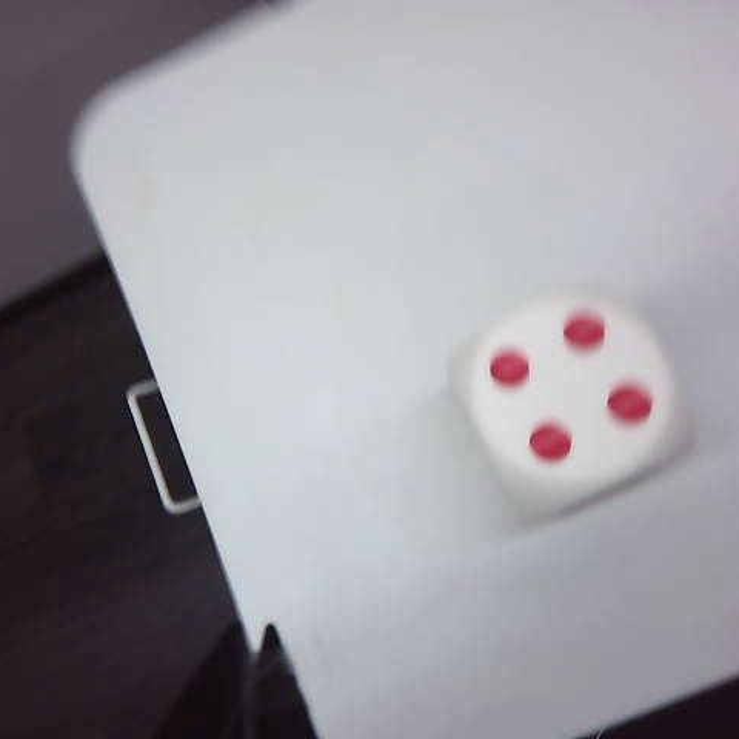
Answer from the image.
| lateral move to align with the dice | Right: 10.6cm |
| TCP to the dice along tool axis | 16.8cm |
